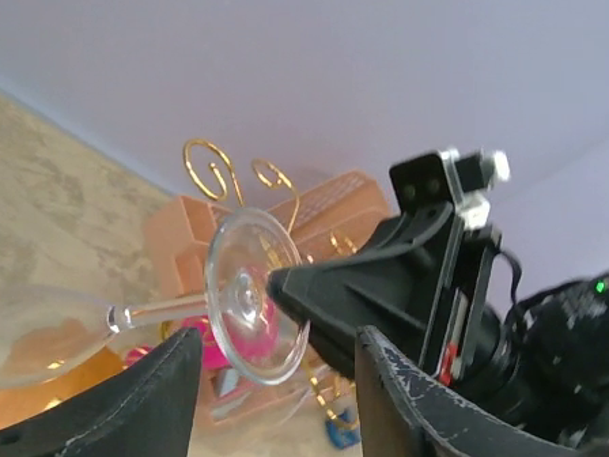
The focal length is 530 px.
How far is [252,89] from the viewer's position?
0.830 metres

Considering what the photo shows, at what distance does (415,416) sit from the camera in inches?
3.25

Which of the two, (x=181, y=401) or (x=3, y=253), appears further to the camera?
(x=3, y=253)

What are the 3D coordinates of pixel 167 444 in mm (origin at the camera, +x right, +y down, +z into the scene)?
(-29, 45, 109)

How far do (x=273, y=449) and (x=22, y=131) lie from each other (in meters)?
0.580

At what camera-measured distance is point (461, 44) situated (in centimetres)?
83.1

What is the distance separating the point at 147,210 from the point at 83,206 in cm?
12.3

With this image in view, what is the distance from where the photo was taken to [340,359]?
0.249 metres

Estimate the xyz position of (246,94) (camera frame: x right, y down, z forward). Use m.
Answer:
(-0.090, -0.209, 0.835)

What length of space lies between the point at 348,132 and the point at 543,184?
1.501ft

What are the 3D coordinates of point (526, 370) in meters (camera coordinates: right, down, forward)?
(0.132, 0.084, 0.308)

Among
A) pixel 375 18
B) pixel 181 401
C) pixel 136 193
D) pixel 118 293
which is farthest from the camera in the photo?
pixel 136 193

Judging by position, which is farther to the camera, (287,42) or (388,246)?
(287,42)

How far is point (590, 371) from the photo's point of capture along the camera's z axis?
290 millimetres

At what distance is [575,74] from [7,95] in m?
0.902

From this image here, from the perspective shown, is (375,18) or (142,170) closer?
(375,18)

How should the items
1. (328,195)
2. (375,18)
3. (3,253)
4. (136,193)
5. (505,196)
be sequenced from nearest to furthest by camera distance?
(3,253), (375,18), (136,193), (328,195), (505,196)

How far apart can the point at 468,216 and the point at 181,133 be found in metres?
0.648

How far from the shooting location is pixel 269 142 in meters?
0.913

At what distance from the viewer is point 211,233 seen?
80.9cm

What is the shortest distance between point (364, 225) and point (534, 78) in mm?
381

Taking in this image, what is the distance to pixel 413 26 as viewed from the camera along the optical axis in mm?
795

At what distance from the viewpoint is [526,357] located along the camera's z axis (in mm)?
306
